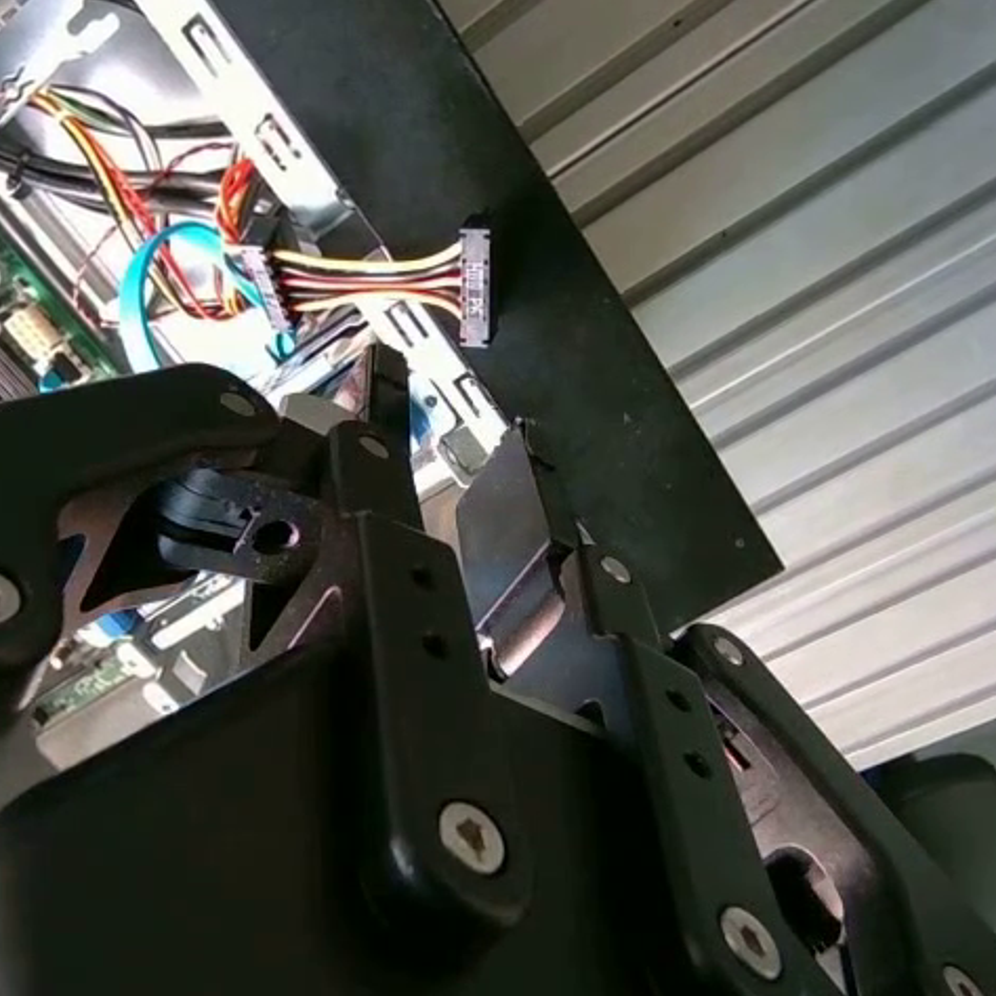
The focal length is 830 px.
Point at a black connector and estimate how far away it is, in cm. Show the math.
Position in the image: (475, 263)
Opposite edges: (476, 223), (476, 345)
Apparent size = 345 - 223 = 122 px
Real size ≈ 2.4 cm
Depth = focal length * real size / apparent size = 830 * 2.4 / 122 = 16.3 cm
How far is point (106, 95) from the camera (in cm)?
32.3
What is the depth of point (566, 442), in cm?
19.2
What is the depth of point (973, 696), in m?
0.421
